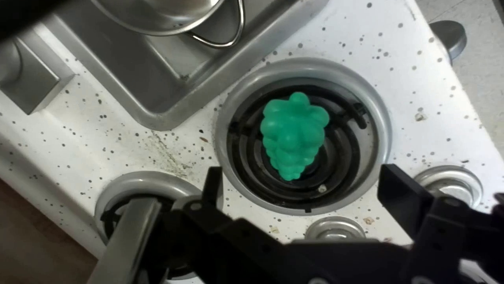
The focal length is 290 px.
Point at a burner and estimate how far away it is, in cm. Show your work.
Pixel: (321, 186)
Edges: (229, 129), (359, 160)
Apparent size = √((359 - 229)² + (160 - 129)²) = 134 px
Physical size ≈ 9.6 cm
Distance from the camera = focal length × physical size / apparent size = 290 × 9.6 / 134 = 20.8 cm
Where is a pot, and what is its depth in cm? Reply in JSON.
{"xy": [160, 18], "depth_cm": 21.6}
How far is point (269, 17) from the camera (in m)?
0.192
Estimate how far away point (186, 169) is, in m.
0.258
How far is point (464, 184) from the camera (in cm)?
21.3
